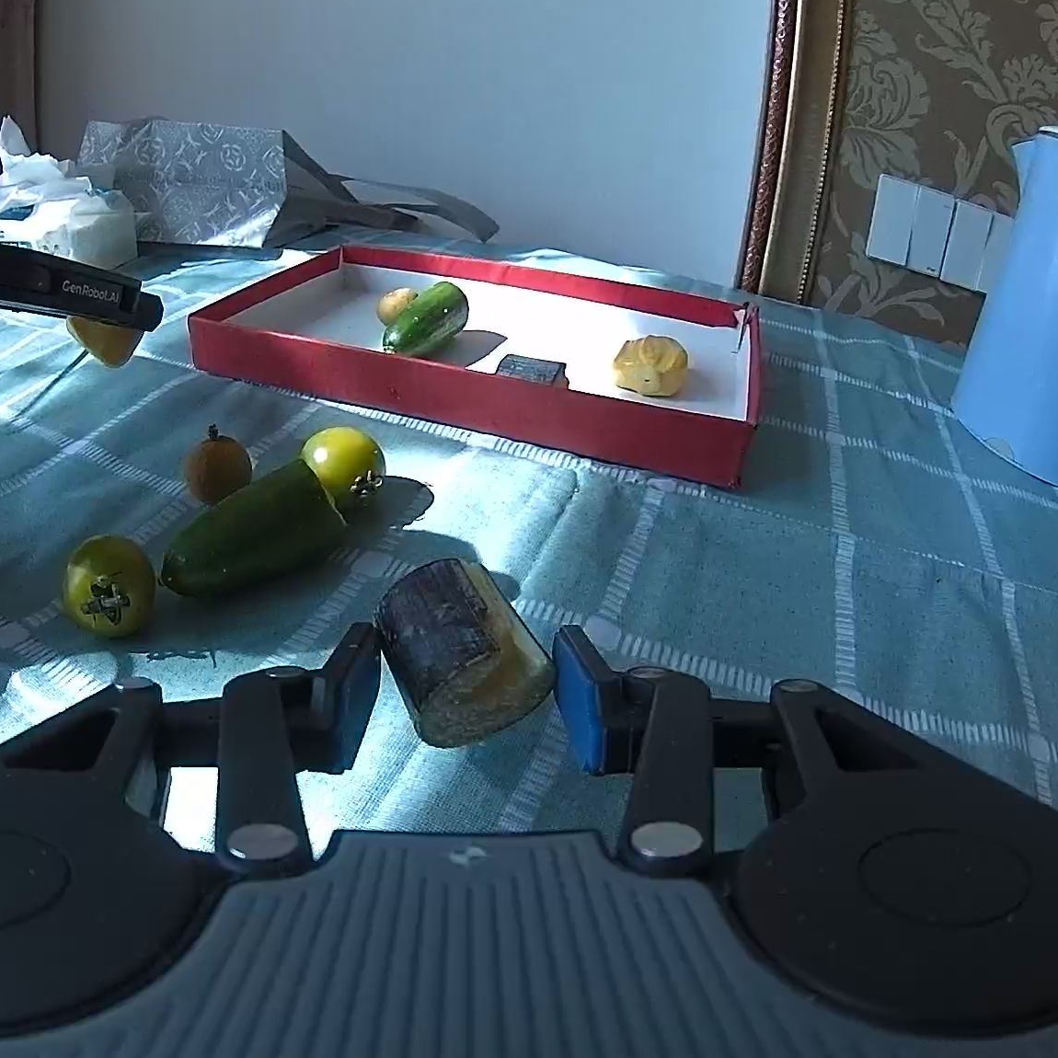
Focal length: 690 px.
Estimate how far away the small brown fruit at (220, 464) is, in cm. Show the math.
True size ≈ 3.1 cm
Endpoints: (195, 500), (238, 441)
Apparent size = sqrt((238 - 195)^2 + (500 - 441)^2) = 73 px
Distance from the camera = focal length * true size / apparent size = 690 * 3.1 / 73 = 29.3 cm
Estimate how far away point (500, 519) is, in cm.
27.9
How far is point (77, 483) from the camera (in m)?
0.285
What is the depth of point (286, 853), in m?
0.056
